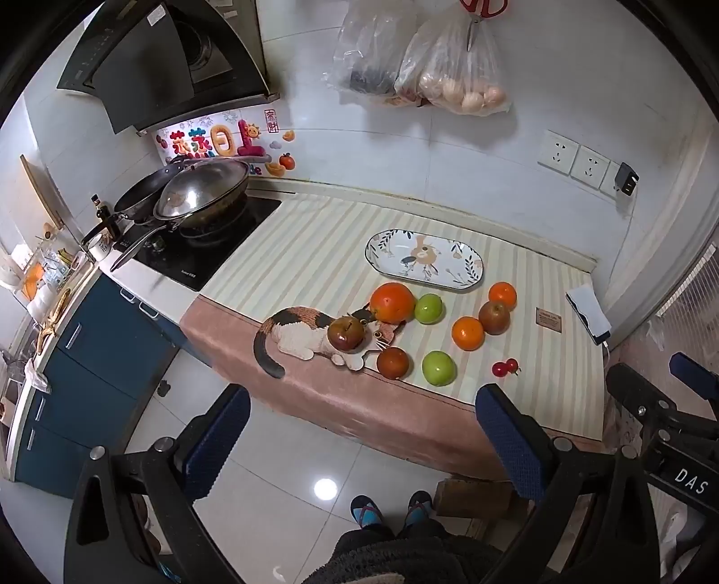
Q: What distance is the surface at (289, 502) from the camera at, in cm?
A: 95.9 cm
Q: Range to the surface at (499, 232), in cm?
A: 69.4 cm
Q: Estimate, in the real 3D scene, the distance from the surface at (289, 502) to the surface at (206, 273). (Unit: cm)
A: 100.8 cm
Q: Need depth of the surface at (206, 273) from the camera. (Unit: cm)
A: 67.2 cm
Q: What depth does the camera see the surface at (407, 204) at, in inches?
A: 30.0 in
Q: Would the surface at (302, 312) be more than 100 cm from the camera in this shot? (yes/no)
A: no
